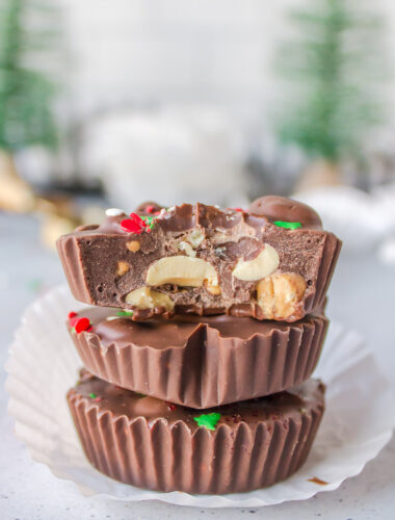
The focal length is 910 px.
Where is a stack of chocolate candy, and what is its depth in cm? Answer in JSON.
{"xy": [200, 342], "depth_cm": 19.8}
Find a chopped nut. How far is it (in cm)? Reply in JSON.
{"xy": [181, 271], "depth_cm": 20.1}
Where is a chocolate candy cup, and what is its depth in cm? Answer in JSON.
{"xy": [205, 261], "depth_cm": 20.1}
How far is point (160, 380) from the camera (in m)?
0.199
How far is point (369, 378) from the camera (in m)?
0.251
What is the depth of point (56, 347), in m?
0.257
